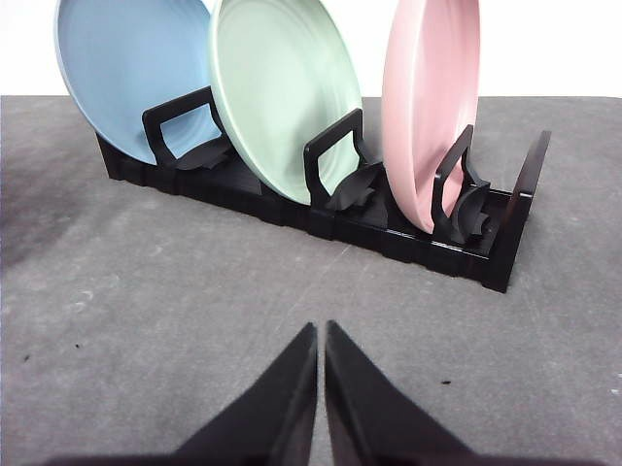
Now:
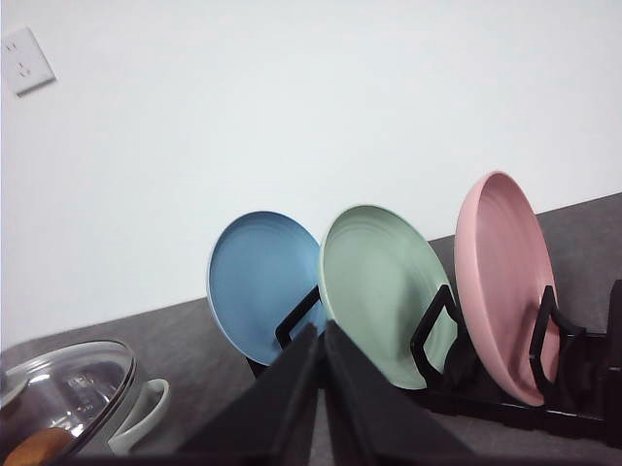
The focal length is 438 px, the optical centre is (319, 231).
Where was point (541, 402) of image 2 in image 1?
[431, 231]
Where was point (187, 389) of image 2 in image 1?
[17, 172]
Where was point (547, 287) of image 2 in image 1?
[469, 126]
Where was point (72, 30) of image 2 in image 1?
out of view
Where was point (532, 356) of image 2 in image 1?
[438, 176]
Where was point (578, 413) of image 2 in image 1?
[464, 249]
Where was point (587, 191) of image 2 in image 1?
[518, 85]
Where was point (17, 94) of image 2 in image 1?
out of view
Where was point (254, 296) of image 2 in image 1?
[123, 70]
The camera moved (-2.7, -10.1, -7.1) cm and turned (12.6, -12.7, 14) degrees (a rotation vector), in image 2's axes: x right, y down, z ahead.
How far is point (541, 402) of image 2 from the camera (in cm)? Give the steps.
Same point in image 1: (431, 231)
Lens distortion: small
With the camera's turn undone = (431, 231) rotated by (-12.6, 12.7, -14) degrees = (554, 289)
Shift in y = 289 − 402 = -113 px
Pixels from centre = 289 − 231 = 58 px
Depth = (focal length × move down − pixels from centre × move ahead) / shift = (438 × (-10.1) − 58 × (-7.1)) / (-113) = (-4423.8 − (-411.8)) / (-113) = -4012 / (-113) = 35.5 cm
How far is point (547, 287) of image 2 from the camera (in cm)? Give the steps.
Same point in image 1: (469, 126)
Lens distortion: small
With the camera's turn undone = (469, 126) rotated by (-12.6, 12.7, -14) degrees = (558, 171)
Shift in y = 171 − 287 = -116 px
Pixels from centre = 171 − 231 = -60 px
Depth = (focal length × move down − pixels from centre × move ahead) / shift = (438 × (-10.1) − (-60) × (-7.1)) / (-116) = (-4423.8 − 426) / (-116) = -4849.8 / (-116) = 41.8 cm
